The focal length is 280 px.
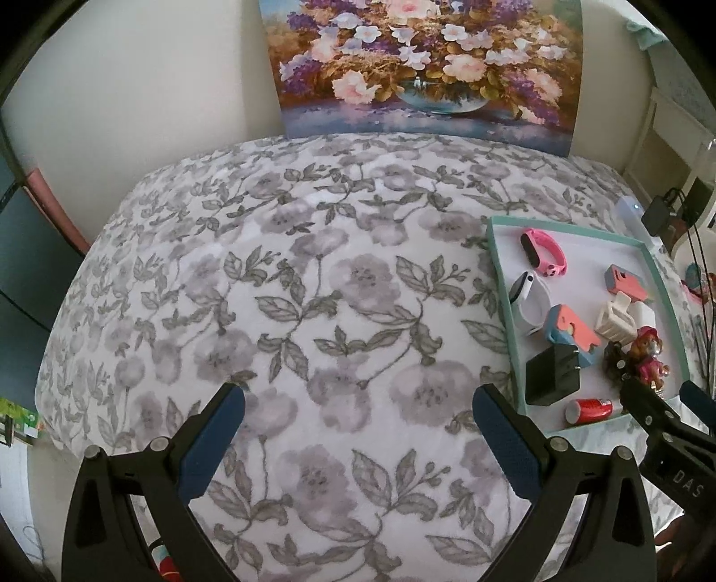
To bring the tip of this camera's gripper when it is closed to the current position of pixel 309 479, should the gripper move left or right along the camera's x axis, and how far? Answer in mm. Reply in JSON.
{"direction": "left", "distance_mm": 39}

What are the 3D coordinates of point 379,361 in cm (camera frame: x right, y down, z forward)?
(2.0, 4.8, 23.9)

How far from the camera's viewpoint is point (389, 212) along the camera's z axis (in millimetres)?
330

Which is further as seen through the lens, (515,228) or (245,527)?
(515,228)

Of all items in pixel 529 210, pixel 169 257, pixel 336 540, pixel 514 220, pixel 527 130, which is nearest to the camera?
pixel 336 540

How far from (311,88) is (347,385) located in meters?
0.51

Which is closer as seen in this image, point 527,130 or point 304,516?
point 304,516

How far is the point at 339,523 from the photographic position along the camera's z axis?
17.1 cm

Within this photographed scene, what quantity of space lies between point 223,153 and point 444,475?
694 millimetres

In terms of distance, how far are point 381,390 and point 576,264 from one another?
0.28m

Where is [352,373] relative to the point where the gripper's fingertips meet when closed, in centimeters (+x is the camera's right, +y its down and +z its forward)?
(-0.4, 2.3, 10.7)

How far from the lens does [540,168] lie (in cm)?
36.5

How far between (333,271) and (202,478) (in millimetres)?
249

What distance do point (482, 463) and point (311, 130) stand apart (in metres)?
0.59

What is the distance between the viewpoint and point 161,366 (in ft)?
0.84

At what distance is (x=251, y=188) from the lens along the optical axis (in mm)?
403

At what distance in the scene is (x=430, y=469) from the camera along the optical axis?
188 mm

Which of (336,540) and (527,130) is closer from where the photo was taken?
(336,540)

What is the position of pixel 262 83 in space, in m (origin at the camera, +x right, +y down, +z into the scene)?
(-0.207, -0.489, 0.424)

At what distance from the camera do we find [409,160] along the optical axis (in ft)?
1.27

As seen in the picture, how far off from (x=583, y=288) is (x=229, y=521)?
44.4cm

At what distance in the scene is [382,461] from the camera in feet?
0.64

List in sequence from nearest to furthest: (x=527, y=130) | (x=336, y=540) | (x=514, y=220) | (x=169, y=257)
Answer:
1. (x=336, y=540)
2. (x=514, y=220)
3. (x=169, y=257)
4. (x=527, y=130)

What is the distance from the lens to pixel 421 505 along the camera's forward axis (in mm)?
173

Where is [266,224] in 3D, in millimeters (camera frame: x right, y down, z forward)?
(-121, -111, 342)

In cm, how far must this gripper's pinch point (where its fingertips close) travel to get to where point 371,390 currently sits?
10.4

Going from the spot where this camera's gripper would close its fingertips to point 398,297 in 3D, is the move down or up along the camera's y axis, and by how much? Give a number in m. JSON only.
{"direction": "up", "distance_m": 0.044}
